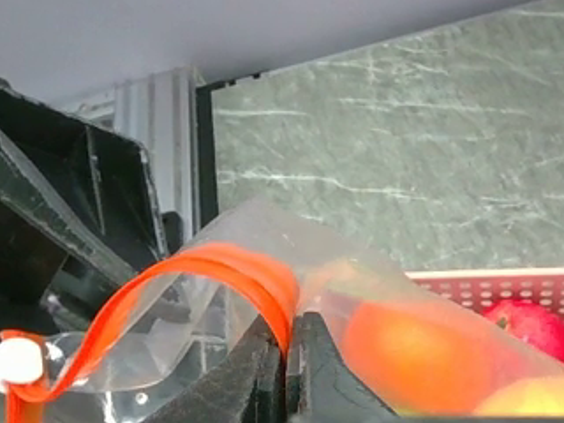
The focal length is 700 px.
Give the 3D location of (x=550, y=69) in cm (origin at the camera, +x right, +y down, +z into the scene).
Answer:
(26.3, -13.9, 66.9)

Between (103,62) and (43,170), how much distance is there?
57.4 cm

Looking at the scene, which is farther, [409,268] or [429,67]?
[429,67]

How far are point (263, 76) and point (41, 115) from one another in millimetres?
551

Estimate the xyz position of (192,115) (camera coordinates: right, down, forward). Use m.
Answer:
(-0.097, -0.105, 0.773)

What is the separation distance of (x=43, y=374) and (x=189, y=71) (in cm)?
62.9

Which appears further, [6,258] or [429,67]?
[429,67]

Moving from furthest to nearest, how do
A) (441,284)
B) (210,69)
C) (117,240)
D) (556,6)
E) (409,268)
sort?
(210,69) > (556,6) > (409,268) > (441,284) > (117,240)

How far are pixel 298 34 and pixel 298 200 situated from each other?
0.204 meters

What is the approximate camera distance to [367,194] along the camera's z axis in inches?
25.95

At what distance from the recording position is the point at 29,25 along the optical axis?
2.389 feet

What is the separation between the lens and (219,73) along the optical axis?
0.811 m

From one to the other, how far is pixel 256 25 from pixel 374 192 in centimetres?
23.6

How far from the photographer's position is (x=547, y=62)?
674 mm

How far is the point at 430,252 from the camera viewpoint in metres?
0.610

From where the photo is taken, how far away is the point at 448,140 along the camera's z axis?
66.3 cm

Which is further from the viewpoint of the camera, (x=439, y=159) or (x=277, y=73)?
(x=277, y=73)

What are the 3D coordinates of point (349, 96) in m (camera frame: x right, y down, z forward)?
(0.071, -0.120, 0.723)

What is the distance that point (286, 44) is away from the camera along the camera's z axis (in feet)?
2.559

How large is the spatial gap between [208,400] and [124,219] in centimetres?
15.9

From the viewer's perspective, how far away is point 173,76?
80.6 centimetres

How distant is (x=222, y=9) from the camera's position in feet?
2.400

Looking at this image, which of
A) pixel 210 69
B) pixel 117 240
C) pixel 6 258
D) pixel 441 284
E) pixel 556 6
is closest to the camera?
pixel 117 240
